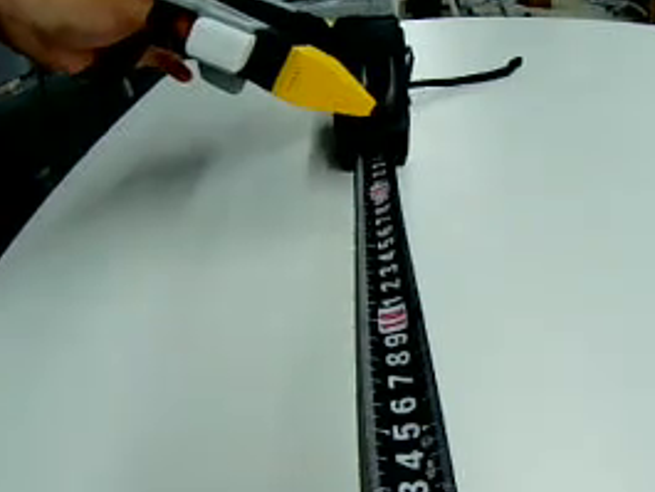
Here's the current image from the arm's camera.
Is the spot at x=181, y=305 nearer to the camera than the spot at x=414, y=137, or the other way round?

spot at x=181, y=305

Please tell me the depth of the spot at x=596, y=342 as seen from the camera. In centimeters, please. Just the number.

16.8

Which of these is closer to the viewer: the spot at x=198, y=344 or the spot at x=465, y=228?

spot at x=198, y=344

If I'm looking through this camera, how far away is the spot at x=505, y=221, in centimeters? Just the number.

24.0

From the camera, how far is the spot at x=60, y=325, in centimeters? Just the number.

23.6

